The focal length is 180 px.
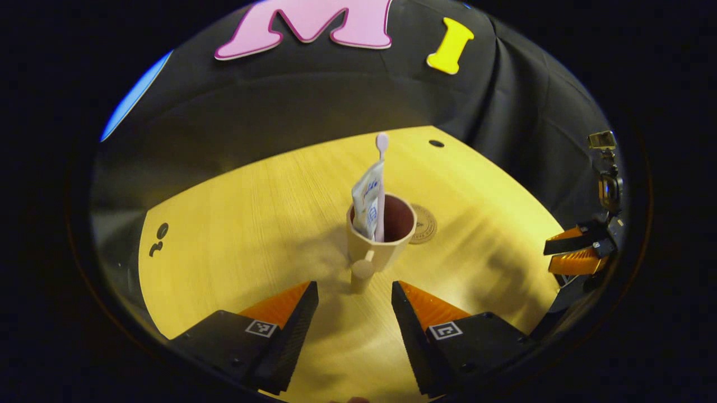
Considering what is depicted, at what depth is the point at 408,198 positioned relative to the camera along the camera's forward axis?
33.9 cm

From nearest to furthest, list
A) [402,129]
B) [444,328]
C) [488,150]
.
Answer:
1. [444,328]
2. [402,129]
3. [488,150]

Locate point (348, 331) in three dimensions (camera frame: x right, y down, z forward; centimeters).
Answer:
(-1.3, 18.1, 17.6)

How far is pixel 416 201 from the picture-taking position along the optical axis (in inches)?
13.16

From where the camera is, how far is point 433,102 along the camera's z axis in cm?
45.5

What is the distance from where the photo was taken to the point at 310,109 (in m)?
0.331

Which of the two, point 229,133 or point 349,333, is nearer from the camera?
point 349,333

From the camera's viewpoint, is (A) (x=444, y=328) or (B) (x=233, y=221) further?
(B) (x=233, y=221)

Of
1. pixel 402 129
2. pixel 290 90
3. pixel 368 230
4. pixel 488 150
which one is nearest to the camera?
pixel 368 230

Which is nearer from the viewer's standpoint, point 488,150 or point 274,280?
point 274,280

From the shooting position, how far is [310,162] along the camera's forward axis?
0.402m

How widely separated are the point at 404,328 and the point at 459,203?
32.2 centimetres

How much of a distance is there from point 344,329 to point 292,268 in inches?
4.79

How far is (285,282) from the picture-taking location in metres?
0.217

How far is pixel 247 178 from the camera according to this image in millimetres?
354

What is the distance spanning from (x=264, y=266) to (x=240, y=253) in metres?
0.054

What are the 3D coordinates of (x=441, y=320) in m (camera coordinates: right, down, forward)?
(0.047, 0.074, 0.074)

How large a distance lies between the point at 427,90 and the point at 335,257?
55.4 cm

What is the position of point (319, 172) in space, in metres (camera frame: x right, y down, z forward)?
(-0.085, -0.085, 0.380)

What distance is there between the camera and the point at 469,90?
44.5cm

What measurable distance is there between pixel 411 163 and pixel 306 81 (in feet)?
1.067

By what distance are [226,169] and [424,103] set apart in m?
0.603

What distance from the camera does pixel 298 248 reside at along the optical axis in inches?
10.08
